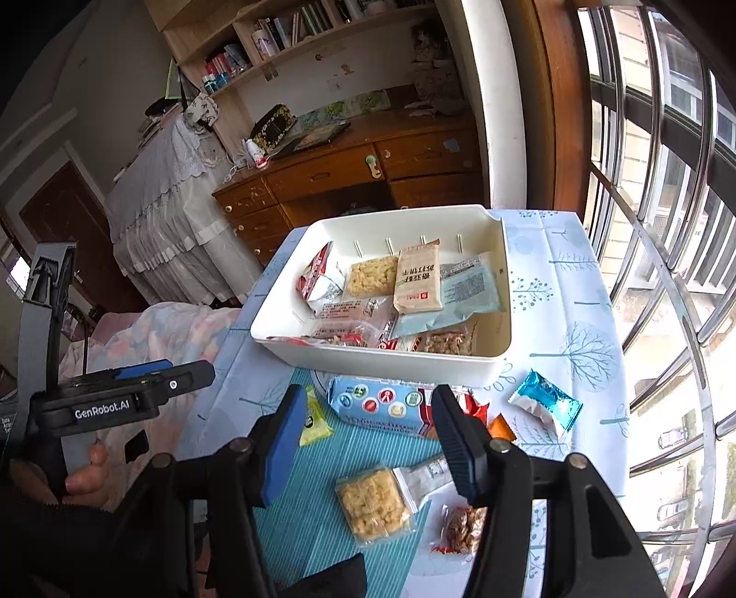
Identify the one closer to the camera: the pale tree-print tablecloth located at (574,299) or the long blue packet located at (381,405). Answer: the long blue packet
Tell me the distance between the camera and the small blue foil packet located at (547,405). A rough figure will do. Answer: 236 millimetres
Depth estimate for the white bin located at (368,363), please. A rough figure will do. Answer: 300 millimetres
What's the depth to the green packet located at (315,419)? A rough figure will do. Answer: 322 millimetres
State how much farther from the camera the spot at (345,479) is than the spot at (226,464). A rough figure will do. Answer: 199 millimetres
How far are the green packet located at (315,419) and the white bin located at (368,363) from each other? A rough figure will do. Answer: 101 millimetres
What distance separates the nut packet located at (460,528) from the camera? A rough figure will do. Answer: 193 millimetres
